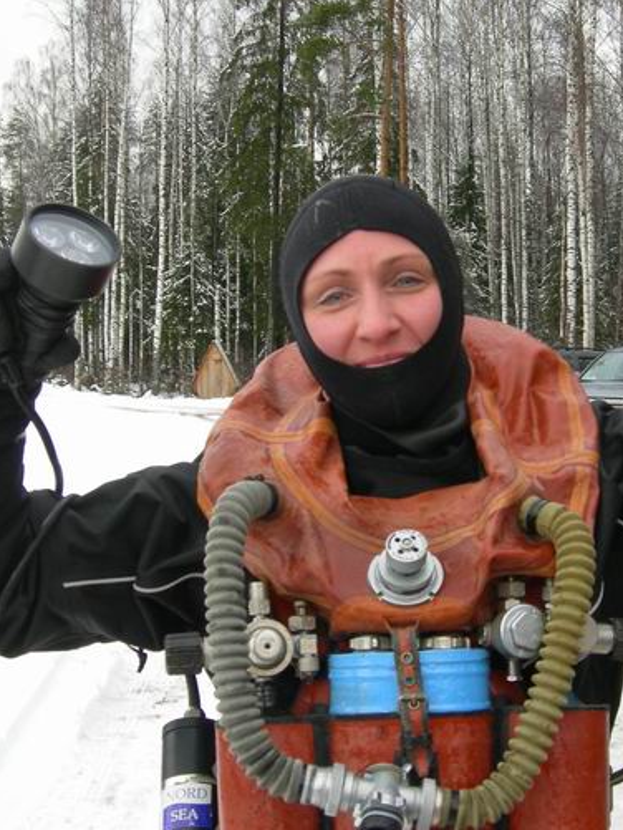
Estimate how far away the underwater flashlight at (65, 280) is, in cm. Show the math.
Opposite edges: (89, 214), (22, 367)
True size ≈ 13.7 cm
Size in pixels = √((89 - 22)² + (367 - 214)²) = 167 px
Focal length ≈ 1380 px
Distance from the camera = focal length × true size / size in pixels = 1380 × 13.7 / 167 = 113.2 cm
